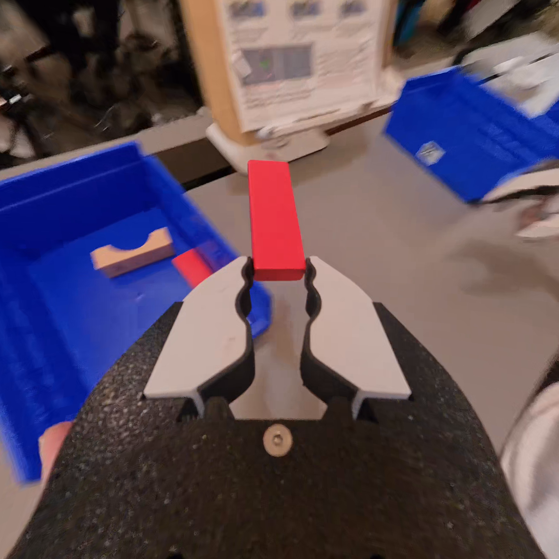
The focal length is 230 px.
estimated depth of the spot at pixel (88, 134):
1.40 metres.
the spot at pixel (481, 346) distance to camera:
0.36 metres.
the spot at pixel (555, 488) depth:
0.30 metres.
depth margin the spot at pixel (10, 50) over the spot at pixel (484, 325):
1.28 metres.
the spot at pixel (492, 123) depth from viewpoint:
0.55 metres.
